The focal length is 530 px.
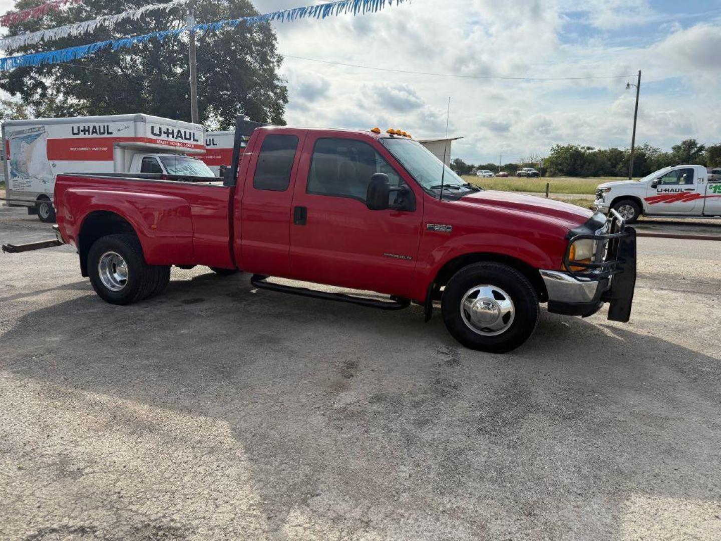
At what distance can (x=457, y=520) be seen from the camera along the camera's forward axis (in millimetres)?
2436

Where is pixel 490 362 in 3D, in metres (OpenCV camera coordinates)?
(1.09, 0.77, 4.39)

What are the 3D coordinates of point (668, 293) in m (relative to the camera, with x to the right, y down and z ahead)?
(4.10, 0.30, 7.00)

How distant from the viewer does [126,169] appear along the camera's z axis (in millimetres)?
13953

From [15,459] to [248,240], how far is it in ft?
9.54

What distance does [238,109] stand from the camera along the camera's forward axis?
101 feet

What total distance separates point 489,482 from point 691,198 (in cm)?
1604

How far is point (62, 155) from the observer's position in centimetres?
1512

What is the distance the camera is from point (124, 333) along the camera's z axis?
16.3 ft

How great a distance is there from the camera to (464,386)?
392 centimetres

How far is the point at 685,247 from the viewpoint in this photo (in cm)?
1092

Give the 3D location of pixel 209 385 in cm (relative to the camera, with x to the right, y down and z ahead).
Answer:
(-110, 84, 384)

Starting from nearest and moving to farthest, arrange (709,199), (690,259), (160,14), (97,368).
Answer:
(97,368)
(690,259)
(709,199)
(160,14)

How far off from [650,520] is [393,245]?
2.87 m

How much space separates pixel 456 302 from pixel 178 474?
2.67 meters

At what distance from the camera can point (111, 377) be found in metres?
3.95

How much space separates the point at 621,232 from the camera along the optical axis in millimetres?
4789

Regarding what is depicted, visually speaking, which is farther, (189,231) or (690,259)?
(690,259)

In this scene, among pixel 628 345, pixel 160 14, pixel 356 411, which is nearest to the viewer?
pixel 356 411

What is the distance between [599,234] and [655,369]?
47.5 inches

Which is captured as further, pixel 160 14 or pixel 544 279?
pixel 160 14

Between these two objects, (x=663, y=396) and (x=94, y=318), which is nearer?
(x=663, y=396)

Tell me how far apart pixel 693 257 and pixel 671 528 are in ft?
28.3
